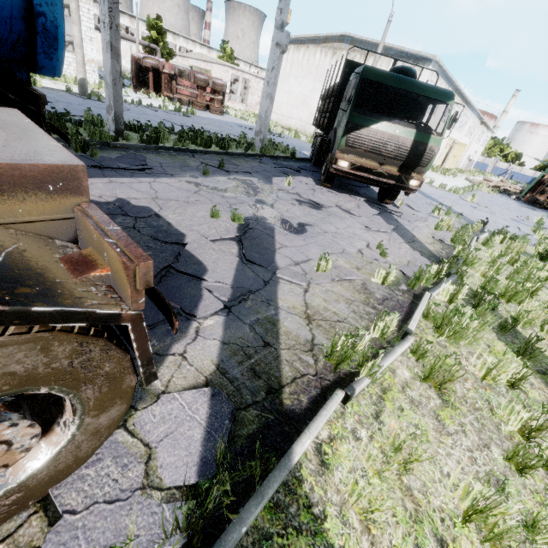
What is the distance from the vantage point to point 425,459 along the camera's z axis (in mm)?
2008

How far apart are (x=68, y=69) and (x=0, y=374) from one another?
95.8ft

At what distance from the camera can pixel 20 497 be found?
1.42 metres

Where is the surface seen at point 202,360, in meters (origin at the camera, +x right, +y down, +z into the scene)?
(-0.67, 0.82, 2.59)

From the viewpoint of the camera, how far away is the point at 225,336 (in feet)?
9.53

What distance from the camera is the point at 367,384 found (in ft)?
9.25

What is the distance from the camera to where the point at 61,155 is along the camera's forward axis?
148cm

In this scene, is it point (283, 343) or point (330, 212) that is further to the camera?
point (330, 212)

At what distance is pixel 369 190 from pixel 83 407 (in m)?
12.5

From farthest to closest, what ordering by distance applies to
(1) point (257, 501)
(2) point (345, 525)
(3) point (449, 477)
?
(3) point (449, 477)
(2) point (345, 525)
(1) point (257, 501)

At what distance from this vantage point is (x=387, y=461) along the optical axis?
2199mm

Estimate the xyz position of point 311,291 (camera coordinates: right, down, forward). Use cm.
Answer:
(55, 26, 405)

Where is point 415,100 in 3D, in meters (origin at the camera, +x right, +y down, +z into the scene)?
(4.84, -5.93, 9.37)

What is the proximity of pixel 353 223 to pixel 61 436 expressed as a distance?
7.16 meters

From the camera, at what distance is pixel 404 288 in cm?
484

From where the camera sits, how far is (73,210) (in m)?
1.50

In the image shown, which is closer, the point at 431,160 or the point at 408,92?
the point at 431,160

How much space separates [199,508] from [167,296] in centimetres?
209

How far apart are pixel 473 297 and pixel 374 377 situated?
3561mm

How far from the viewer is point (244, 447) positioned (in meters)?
2.04

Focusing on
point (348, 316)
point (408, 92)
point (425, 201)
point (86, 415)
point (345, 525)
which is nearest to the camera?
point (86, 415)

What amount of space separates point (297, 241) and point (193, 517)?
454 centimetres

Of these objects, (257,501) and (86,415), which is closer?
(86,415)
